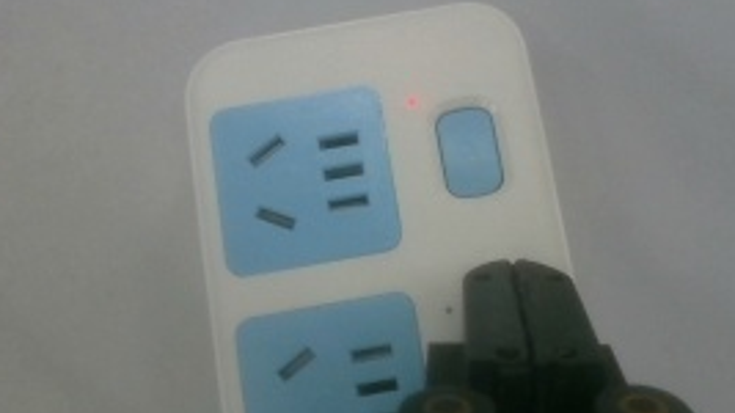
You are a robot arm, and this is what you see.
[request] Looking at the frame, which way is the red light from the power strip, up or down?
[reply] up
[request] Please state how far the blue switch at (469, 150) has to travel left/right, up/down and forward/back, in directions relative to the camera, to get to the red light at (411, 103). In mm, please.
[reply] left by 12 millimeters; up by 10 millimeters; forward by 1 millimeter
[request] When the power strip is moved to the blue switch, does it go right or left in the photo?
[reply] right
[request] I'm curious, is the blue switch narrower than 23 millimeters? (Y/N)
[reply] Y
